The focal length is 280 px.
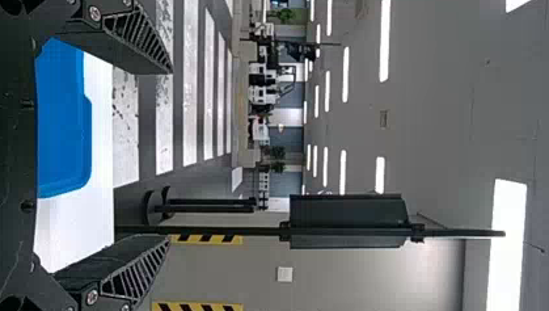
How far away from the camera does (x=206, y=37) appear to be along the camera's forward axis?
13.398ft

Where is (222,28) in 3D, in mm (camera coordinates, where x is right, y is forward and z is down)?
(-946, 5103, -2300)

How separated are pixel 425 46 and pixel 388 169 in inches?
65.49

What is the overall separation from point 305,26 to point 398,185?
850.3 centimetres

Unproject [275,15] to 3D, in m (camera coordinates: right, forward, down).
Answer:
(0.050, 10.349, -5.153)

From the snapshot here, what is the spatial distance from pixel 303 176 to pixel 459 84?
30.684ft

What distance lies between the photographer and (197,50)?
3.637 meters

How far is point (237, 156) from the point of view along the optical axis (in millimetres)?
6727

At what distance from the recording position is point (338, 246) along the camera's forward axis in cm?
169.0

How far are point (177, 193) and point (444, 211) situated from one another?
2.636m

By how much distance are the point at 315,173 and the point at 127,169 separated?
8047 mm

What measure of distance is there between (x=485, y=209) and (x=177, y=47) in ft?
10.189

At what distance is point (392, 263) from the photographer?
2300mm

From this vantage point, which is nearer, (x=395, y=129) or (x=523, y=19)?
(x=523, y=19)

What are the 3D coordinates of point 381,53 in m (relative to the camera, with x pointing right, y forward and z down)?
(1.579, 4.137, -1.505)

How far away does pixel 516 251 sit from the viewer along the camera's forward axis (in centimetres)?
180.8

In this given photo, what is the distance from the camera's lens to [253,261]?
232.8cm

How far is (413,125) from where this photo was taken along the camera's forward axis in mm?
3227

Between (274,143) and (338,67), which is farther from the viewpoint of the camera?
(274,143)

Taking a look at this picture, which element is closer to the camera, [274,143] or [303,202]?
[303,202]

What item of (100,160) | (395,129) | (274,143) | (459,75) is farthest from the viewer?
(274,143)

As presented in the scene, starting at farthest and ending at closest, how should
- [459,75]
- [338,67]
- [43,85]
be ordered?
[338,67] → [459,75] → [43,85]

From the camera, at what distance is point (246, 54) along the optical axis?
6647mm
